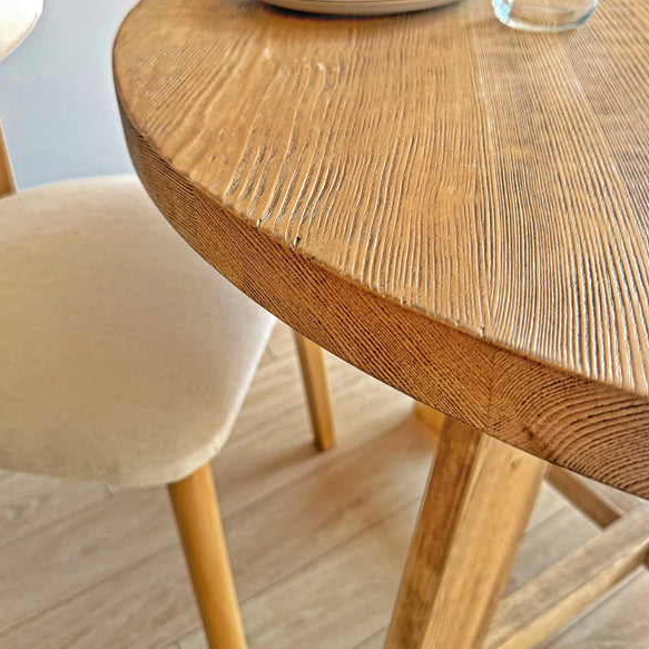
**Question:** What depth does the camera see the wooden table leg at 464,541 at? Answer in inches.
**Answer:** 36.4in

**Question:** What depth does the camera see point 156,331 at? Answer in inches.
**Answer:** 40.9in

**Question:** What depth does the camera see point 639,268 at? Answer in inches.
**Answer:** 26.3in

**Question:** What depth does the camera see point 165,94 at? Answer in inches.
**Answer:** 33.5in

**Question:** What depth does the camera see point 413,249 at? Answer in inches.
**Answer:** 26.7in

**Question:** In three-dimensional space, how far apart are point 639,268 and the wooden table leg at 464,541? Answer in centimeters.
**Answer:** 34.8cm

